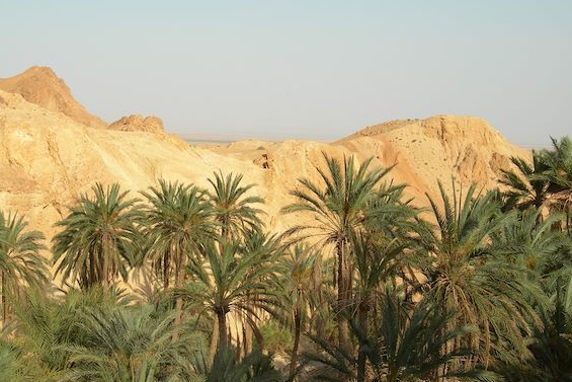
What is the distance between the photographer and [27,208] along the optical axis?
104 feet

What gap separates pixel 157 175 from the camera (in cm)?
4081

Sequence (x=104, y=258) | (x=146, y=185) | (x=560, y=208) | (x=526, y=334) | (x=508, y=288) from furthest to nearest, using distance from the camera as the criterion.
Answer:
(x=146, y=185)
(x=560, y=208)
(x=104, y=258)
(x=526, y=334)
(x=508, y=288)

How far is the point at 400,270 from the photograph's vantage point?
1654 centimetres

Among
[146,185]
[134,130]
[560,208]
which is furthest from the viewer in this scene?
[134,130]

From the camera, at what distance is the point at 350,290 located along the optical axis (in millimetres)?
17306

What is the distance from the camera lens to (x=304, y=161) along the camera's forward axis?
50744 mm

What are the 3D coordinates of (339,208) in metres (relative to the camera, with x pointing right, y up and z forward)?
(1.58, -0.51, 17.24)

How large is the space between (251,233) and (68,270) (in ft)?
25.9

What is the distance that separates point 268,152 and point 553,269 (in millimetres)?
30780

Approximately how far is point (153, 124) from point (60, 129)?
23.4 metres

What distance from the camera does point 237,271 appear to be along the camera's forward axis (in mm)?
17303

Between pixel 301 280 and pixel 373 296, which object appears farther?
pixel 301 280

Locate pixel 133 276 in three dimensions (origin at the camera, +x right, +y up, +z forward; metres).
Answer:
(-8.00, -4.45, 30.48)

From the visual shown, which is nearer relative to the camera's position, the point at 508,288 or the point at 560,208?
the point at 508,288

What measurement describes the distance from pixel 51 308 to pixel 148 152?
29035 millimetres

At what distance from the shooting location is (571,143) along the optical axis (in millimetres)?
28470

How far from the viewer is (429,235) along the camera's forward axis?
15.4 meters

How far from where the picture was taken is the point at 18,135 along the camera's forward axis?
109 feet

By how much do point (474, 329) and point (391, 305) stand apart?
2096mm

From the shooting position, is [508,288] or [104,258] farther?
[104,258]

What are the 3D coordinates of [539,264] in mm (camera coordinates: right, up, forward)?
(9078, -2652, 21146)

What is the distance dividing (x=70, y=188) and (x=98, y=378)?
22.4 m
